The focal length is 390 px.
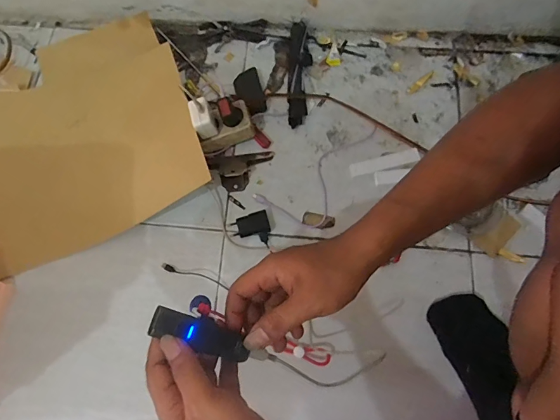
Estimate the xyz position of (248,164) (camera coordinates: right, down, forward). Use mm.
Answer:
(-57, -79, 678)

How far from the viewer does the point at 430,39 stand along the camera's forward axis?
2.574ft

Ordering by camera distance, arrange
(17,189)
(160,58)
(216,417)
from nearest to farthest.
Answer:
(216,417) < (17,189) < (160,58)

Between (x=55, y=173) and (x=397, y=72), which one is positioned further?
(x=397, y=72)

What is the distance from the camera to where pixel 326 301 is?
1.017ft

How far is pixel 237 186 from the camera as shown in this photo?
665 millimetres

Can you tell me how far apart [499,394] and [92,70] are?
83.2 centimetres

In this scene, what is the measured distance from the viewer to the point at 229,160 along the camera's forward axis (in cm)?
67.2

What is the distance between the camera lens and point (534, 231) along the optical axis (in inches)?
25.69

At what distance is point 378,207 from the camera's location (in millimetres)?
340

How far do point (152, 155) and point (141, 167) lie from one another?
0.030 metres

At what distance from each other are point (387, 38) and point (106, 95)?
0.544 m

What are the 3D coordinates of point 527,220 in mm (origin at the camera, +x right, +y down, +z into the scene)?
(393, 18, 656)

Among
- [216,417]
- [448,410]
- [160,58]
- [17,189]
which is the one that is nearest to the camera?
[216,417]

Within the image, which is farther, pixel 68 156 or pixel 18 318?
pixel 68 156

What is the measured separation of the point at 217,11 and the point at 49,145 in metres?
0.397

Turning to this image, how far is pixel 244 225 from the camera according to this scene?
0.628 metres

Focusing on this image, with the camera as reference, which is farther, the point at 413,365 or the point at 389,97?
the point at 389,97

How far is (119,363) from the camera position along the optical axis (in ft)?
1.835

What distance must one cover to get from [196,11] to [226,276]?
507 millimetres

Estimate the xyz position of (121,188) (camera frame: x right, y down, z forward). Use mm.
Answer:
(-277, -37, 656)

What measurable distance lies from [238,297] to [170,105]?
47.2 cm

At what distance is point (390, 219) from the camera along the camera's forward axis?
33.4 cm
